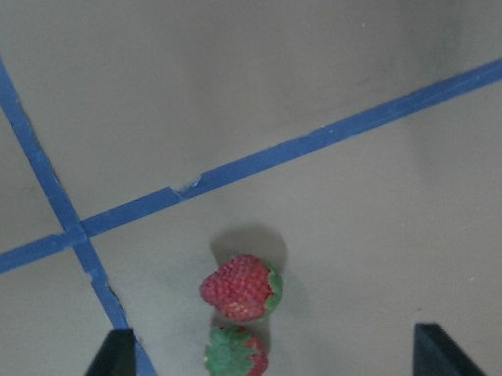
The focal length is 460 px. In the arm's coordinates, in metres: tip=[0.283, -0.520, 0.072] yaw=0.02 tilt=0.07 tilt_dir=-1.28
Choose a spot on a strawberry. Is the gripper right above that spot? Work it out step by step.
Strawberry: at (245, 287)
Going straight down, the gripper lands at: (261, 276)
Gap right in the picture ≈ -0.007 m
Gap up in the picture ≈ -0.004 m
Picture right, in the arm's axes = (cos(yaw), sin(yaw)) = (cos(0.02), sin(0.02)) = (1.000, 0.020)
Picture up, in the arm's axes = (-sin(yaw), cos(yaw)) = (-0.020, 1.000)
Move = gap right × picture right + gap up × picture up = -0.007 × (1.000, 0.020) + (-0.004) × (-0.020, 1.000) = (-0.007, -0.004) m
Goal = tip + move = (0.283, -0.520) + (-0.007, -0.004) = (0.276, -0.524) m
Length of the move = √((-0.007)² + (-0.004)²) = 0.008 m
Lined up (within 0.02 m)? 0.008 < 0.02, so yes
